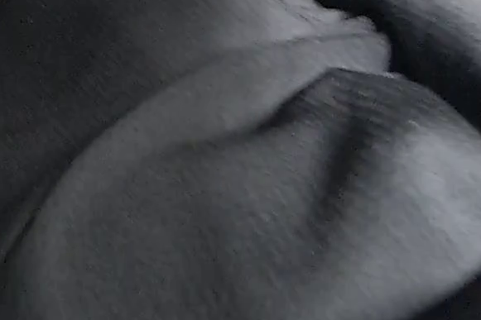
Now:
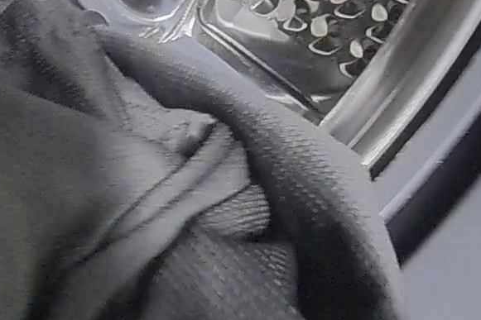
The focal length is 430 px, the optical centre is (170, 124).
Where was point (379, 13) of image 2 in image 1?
out of view
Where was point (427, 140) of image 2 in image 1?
out of view
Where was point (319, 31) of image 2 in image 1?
out of view
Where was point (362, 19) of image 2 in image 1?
out of view
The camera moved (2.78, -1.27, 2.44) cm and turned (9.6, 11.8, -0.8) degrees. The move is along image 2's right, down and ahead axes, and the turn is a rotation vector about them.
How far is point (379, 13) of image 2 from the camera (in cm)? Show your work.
In image 1: out of view, so can't triangulate
Estimated depth ≈ 24.2 cm
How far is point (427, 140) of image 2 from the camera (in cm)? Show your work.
In image 1: out of view, so can't triangulate
Estimated depth ≈ 12.5 cm
